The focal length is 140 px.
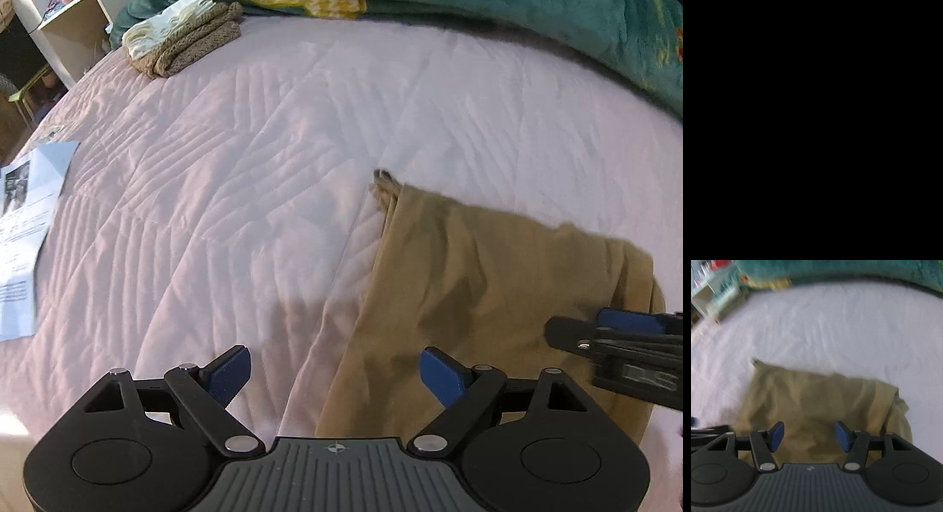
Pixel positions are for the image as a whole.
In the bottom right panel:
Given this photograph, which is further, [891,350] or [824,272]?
[824,272]

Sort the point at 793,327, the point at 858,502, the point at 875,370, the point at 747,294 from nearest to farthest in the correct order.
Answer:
1. the point at 858,502
2. the point at 875,370
3. the point at 793,327
4. the point at 747,294

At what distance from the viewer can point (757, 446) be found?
7.2 cm

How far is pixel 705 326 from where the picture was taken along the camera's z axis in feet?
1.682

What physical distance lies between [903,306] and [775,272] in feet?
1.296

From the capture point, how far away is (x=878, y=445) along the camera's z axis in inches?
3.33

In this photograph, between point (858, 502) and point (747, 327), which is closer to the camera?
point (858, 502)

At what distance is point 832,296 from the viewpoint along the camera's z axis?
0.331 metres

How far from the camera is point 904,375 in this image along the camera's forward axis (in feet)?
0.683

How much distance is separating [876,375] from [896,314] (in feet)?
0.549

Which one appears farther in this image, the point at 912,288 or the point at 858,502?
the point at 912,288

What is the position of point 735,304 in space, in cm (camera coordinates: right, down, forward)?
(-33.1, -34.2, 45.9)

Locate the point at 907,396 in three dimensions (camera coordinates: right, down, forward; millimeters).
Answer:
(142, 15, 196)

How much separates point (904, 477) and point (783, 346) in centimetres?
30.4

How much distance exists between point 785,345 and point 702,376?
289 millimetres

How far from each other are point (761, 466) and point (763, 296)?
22.29 inches

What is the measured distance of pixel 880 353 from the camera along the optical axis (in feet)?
0.771

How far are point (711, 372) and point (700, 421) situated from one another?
14.5cm

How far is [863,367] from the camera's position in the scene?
0.777 ft

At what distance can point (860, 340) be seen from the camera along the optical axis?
25.6 cm

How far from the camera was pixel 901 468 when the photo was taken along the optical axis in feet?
0.163

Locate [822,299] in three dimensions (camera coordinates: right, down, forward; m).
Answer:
(0.015, -0.232, 0.336)

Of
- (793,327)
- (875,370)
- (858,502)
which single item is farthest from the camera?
(793,327)
